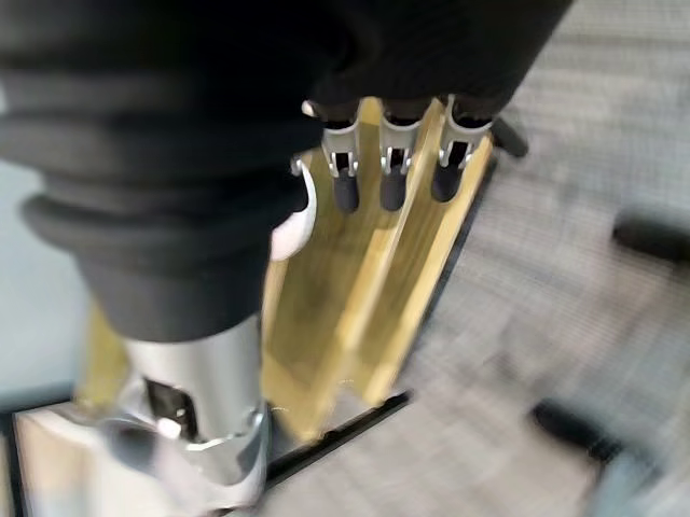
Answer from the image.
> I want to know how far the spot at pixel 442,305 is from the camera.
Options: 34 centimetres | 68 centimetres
68 centimetres
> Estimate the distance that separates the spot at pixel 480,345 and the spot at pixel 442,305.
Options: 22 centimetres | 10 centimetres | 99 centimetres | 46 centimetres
10 centimetres
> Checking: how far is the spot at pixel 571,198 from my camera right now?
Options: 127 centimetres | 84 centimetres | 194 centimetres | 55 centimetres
55 centimetres
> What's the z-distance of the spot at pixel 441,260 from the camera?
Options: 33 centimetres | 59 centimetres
59 centimetres
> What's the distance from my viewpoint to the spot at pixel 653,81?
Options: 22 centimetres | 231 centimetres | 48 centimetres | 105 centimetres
48 centimetres
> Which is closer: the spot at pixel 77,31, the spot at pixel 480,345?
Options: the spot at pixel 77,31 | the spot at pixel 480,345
the spot at pixel 77,31
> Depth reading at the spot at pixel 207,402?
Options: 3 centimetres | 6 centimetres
6 centimetres
